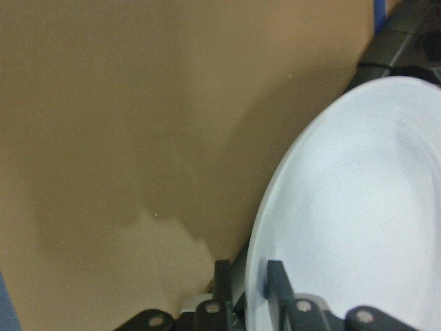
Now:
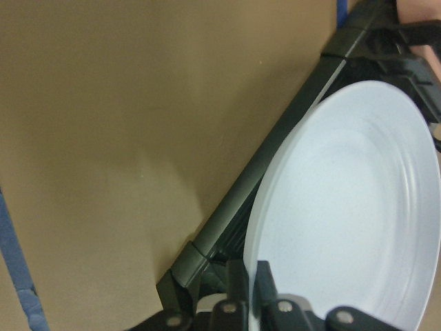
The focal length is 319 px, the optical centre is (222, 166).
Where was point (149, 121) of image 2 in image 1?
[164, 148]
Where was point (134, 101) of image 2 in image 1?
[145, 125]
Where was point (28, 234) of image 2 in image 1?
[20, 290]
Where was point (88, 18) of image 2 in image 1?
[89, 29]
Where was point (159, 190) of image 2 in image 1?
[176, 229]
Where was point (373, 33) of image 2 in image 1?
[420, 37]
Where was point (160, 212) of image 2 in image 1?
[177, 254]
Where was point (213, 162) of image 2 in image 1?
[239, 193]
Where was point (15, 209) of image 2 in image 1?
[4, 262]
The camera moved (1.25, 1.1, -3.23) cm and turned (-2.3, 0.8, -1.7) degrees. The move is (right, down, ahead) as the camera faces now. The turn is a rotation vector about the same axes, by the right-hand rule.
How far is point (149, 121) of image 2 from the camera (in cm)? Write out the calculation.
Match in image 1: (164, 148)
Lens distortion: small
Corrected for the turn = (164, 148) rotated by (2.3, -0.8, 1.7) degrees = (160, 133)
Disparity in y = 133 - 121 = 12 px
Pixels from centre = 133 - 166 = -33 px
Depth = (focal length * move down - pixels from centre * move ahead) / disparity = (319 * 1.1 - (-33) * (-3.23)) / 12 = (350.9 - 106.59) / 12 = 244.31 / 12 = 20.4 cm
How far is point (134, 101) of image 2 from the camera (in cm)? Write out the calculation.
Match in image 1: (145, 125)
Lens distortion: small
Corrected for the turn = (145, 125) rotated by (2.3, -0.8, 1.7) degrees = (141, 109)
Disparity in y = 109 - 101 = 8 px, too small to triangulate
Depth: about 18.9 cm
